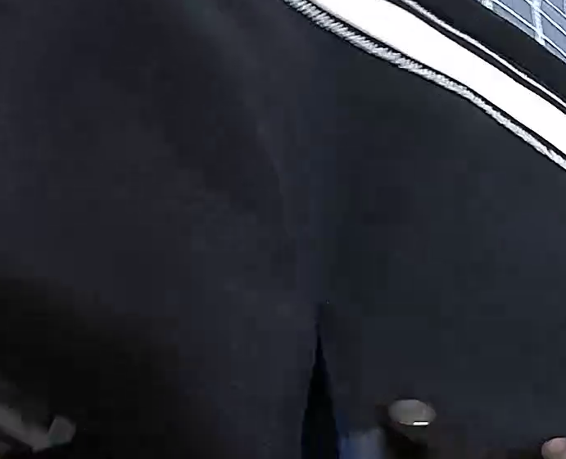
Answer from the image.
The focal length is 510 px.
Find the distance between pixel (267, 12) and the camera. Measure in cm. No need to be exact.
roughly 14 cm

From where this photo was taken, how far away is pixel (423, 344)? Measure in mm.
roughly 127 mm

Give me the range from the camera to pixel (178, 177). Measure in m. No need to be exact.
roughly 0.11 m

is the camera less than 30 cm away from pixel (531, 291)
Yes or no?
yes

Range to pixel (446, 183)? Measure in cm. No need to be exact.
roughly 15 cm

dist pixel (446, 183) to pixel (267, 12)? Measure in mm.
roughly 75 mm

